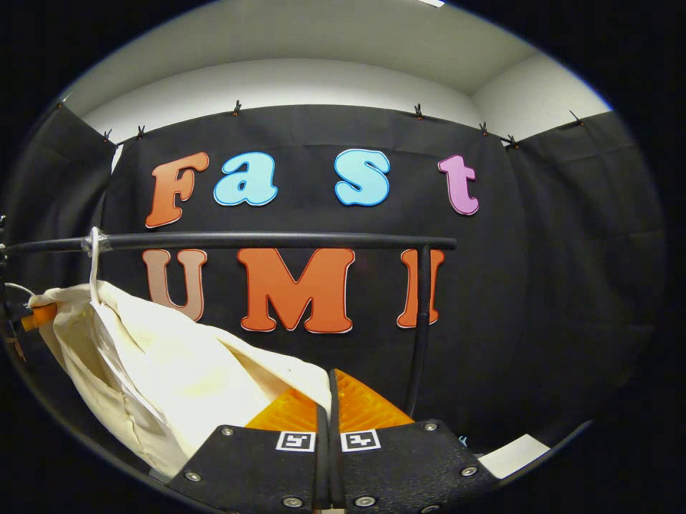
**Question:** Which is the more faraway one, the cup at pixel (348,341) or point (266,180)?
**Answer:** I can't find the cup in this picture.

**Question:** Find the distance between point (389,155) and the camera. In inches, please.
**Answer:** 32.0 in

**Question:** Give me the range from the camera to the rail at pixel (264,240). In inches, please.
**Answer:** 8.7 in

